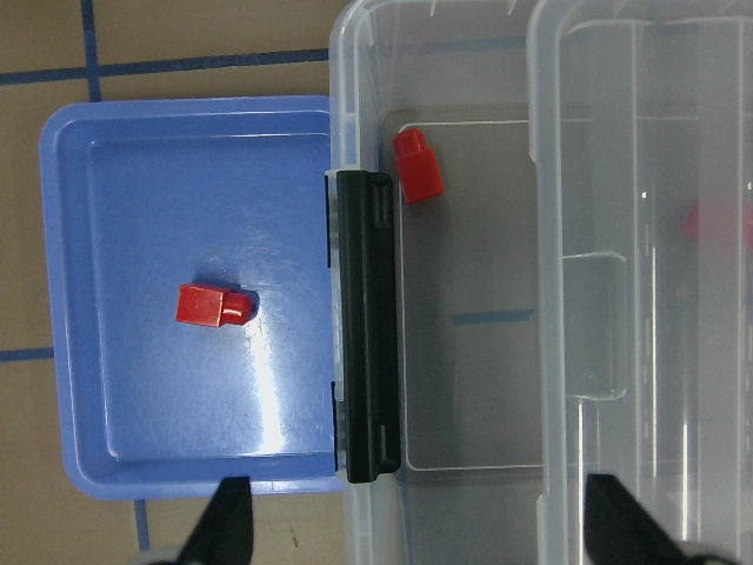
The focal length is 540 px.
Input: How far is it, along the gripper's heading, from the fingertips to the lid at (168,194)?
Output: 32.6cm
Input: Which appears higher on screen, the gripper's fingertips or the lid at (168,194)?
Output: the lid at (168,194)
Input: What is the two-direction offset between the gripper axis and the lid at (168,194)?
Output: left 19.6cm, up 10.2cm
